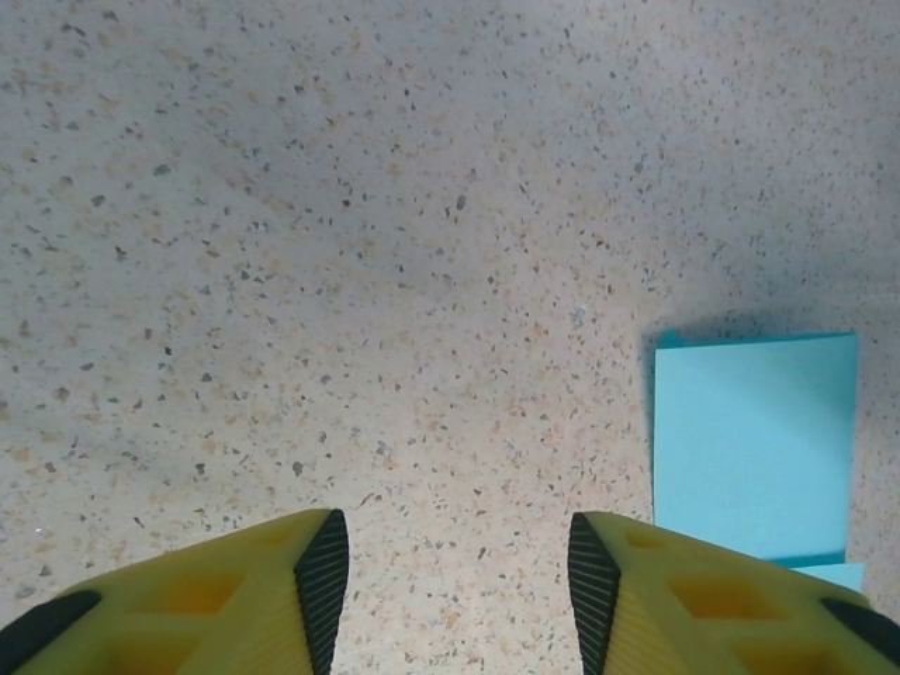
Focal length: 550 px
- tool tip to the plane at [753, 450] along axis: 12.3 centimeters.
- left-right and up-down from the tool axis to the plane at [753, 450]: Right: 12.8 centimeters and down: 7.9 centimeters.
